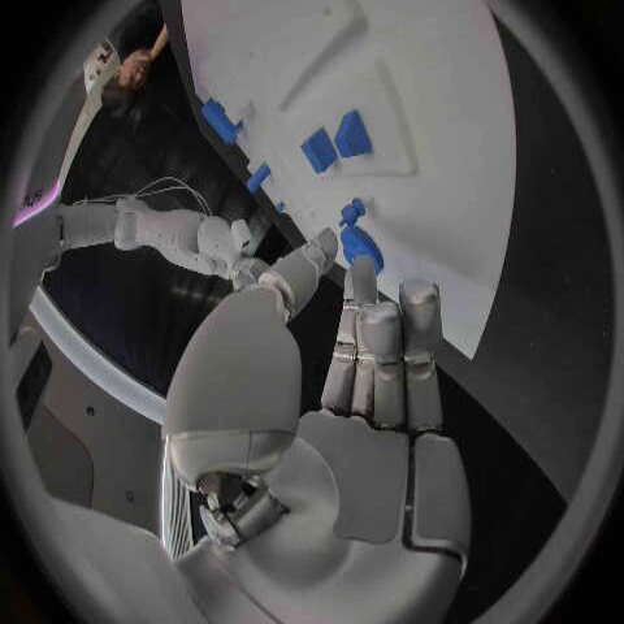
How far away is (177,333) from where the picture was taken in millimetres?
1134

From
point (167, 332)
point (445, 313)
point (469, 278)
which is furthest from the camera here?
point (167, 332)

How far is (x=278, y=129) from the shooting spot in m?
0.135

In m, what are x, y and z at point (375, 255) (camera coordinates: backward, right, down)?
(-0.163, 0.059, -0.043)

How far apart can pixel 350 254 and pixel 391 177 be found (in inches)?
3.82

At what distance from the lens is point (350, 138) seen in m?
0.071

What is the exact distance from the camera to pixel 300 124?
4.24 inches

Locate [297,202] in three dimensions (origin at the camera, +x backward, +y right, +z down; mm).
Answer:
(-248, -25, -132)

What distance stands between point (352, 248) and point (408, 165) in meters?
0.109

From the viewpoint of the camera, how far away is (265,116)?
0.130 m

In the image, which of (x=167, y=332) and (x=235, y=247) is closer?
(x=235, y=247)

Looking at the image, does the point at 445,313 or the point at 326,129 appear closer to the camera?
the point at 326,129

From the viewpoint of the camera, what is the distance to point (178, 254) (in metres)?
0.324

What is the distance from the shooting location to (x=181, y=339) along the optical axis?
118.4cm

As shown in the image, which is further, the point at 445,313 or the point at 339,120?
the point at 445,313

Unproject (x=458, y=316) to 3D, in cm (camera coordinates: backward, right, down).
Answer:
(-12.5, 12.7, 0.4)

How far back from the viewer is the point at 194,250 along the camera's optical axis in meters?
0.332

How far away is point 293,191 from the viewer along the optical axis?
230 mm

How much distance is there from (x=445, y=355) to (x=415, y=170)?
8.69 inches

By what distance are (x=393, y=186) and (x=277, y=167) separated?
0.524 feet

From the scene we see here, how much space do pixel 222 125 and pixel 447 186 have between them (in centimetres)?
26.4

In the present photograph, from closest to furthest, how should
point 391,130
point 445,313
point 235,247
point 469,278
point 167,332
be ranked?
point 391,130, point 469,278, point 445,313, point 235,247, point 167,332

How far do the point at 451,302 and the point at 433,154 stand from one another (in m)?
0.101
